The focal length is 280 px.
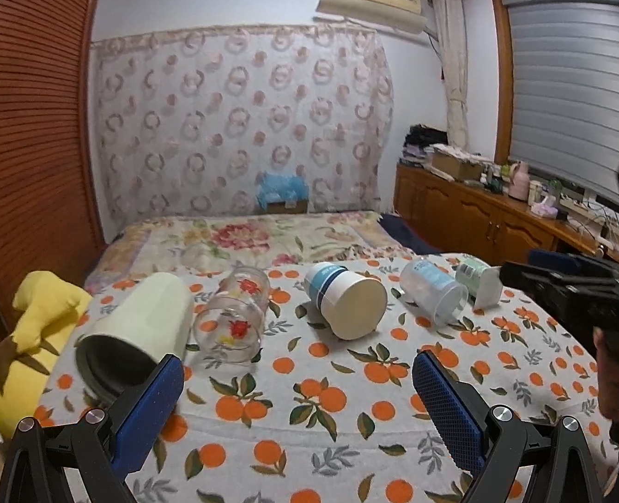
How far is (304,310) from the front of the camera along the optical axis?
0.34 metres

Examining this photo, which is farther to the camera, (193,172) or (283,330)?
(193,172)

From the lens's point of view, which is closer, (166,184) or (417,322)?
(417,322)

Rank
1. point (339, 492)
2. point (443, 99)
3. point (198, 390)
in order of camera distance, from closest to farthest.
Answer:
point (339, 492)
point (198, 390)
point (443, 99)

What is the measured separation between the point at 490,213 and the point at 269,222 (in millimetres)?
1240

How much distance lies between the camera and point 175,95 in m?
1.69

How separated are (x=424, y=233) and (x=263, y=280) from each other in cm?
198.0

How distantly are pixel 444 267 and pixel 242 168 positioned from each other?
1872 mm

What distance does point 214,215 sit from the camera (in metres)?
2.12

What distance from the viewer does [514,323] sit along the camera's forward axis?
1.047 feet

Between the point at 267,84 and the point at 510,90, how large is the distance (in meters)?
1.78

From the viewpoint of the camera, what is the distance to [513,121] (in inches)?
59.27

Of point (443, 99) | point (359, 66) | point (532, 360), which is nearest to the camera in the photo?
point (532, 360)

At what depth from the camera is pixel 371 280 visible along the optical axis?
0.28 metres

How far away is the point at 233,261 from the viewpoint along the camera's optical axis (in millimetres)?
1043

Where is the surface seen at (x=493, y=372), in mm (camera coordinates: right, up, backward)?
(203, -127, -242)

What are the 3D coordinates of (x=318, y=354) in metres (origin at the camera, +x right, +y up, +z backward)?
(0.009, -0.104, -0.275)

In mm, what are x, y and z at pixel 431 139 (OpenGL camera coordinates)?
(973, 905, -2004)

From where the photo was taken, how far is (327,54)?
1816 millimetres

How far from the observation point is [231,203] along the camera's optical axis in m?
2.13

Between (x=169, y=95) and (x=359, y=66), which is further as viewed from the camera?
(x=359, y=66)

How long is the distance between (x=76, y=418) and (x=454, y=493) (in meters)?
0.33

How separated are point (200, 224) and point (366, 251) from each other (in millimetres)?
815
